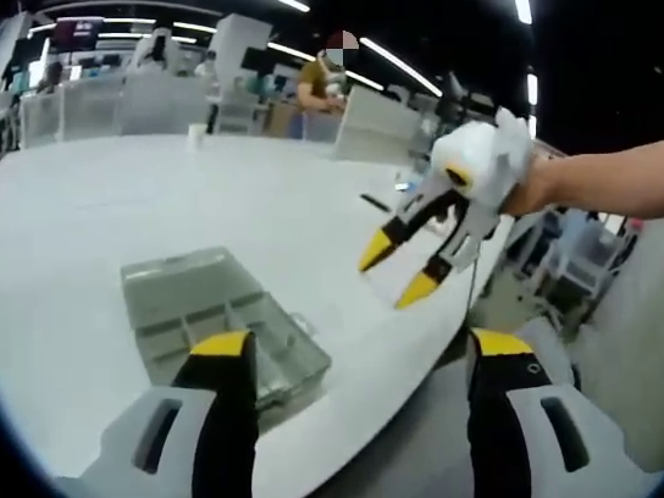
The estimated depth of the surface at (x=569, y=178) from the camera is 0.173m.
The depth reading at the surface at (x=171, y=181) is 0.542m.
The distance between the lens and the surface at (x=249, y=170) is 0.743m.
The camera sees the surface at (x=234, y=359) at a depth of 0.087m.
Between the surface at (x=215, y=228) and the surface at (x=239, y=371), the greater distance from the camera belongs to the surface at (x=215, y=228).
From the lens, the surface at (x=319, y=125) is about 1.492m away.
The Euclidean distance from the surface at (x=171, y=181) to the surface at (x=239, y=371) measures 0.625m.
